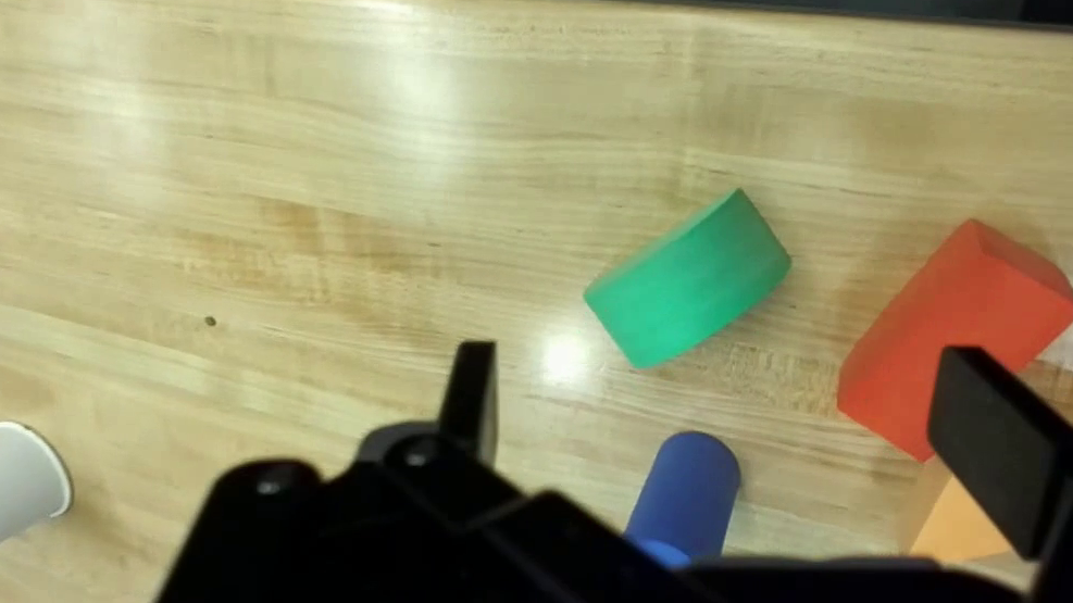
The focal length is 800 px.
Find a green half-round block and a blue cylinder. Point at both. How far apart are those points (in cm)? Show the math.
Green half-round block: pixel (688, 281), depth ~ 29.0 cm
Blue cylinder: pixel (688, 493), depth ~ 31.8 cm
Difference across the image ~ 8.5 cm
Depth difference = 31.8 - 29.0 = 2.8 cm
Total distance = sqrt(difference across the image**2 + depth difference**2) = sqrt(8.5**2 + 2.8**2) = 8.9 cm
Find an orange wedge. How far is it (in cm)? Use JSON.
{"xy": [961, 525], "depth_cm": 28.5}
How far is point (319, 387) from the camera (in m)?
0.435
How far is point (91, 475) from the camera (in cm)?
54.4
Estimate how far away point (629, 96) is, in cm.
31.3
